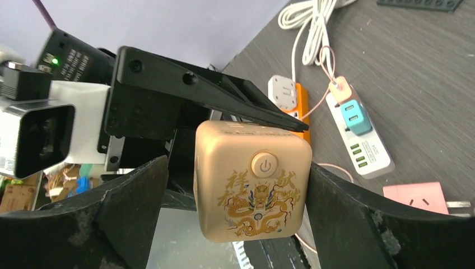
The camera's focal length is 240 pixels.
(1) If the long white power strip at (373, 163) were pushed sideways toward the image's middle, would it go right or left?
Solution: left
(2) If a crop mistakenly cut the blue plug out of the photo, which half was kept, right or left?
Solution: left
